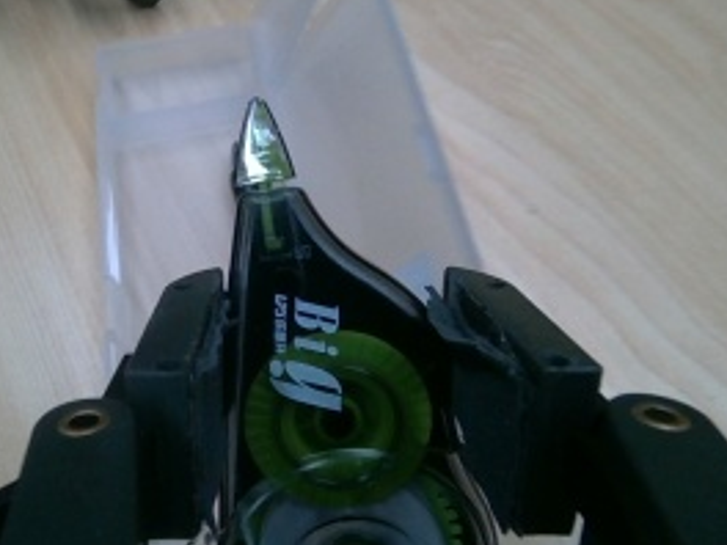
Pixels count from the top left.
Input: Need depth of the case seen at (169, 119) from the camera. I need it in millimeters.
Output: 261 mm
Input: Need depth of the black correction tape dispenser seen at (320, 356) from the camera. I need it in millimeters.
Output: 87 mm
Input: Need depth of point (381, 394) from the camera. I need it in millimeters.
Output: 87 mm
Input: Need depth of point (425, 12) from the camera. I need it in millimeters.
Output: 298 mm
Input: Need depth of point (364, 306) from the camera. I need it in millimeters.
Output: 92 mm
Input: Need depth of point (455, 12) from the camera. I need it in millimeters.
Output: 299 mm
Input: Next: point (455, 23) or point (287, 477), which is closer to the camera?
Output: point (287, 477)
